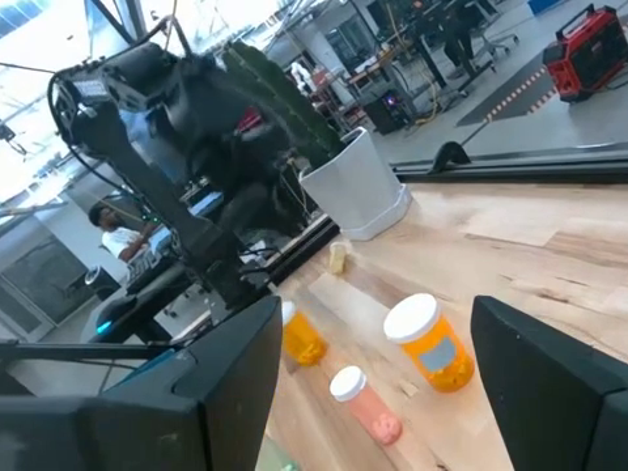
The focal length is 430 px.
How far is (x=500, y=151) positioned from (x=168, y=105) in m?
2.946

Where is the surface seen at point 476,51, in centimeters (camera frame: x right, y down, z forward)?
(197.6, -222.5, 500.1)

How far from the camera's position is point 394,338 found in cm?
30.7

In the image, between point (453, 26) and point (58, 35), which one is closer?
point (58, 35)

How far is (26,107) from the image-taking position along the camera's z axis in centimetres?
412.3

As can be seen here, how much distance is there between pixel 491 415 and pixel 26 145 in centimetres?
495.7

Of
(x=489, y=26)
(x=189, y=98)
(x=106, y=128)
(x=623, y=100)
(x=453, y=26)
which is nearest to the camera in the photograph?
(x=189, y=98)

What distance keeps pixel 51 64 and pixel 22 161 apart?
982 millimetres

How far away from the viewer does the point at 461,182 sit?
2.063 ft

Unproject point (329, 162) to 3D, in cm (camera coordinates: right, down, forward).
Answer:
(2.4, -10.8, 63.3)

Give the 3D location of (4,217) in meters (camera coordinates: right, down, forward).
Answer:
(-2.980, -0.170, 4.170)

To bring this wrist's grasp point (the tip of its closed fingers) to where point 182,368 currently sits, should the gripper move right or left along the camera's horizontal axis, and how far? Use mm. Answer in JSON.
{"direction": "left", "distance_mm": 37}

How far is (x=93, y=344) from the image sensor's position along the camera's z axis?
73.7 centimetres

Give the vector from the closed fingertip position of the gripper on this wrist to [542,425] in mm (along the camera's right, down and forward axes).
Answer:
(23, 14, -39)

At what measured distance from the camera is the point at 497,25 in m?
5.295

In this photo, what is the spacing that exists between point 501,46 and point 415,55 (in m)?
1.175

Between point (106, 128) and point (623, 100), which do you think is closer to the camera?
point (106, 128)

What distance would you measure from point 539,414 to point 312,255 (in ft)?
2.361

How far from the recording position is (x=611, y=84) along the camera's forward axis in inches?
104.79

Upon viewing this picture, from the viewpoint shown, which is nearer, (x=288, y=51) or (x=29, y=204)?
(x=29, y=204)

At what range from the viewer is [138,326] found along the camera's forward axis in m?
1.201

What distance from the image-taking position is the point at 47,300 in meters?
4.336

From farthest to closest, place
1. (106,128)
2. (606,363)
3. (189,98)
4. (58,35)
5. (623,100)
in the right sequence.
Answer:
1. (58,35)
2. (623,100)
3. (106,128)
4. (189,98)
5. (606,363)

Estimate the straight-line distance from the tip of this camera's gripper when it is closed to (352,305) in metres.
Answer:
0.428

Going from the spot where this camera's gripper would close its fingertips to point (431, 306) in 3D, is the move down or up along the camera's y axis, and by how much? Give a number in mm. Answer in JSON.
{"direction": "down", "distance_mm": 34}

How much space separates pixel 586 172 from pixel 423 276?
0.653 ft

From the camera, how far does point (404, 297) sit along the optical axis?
47.1cm
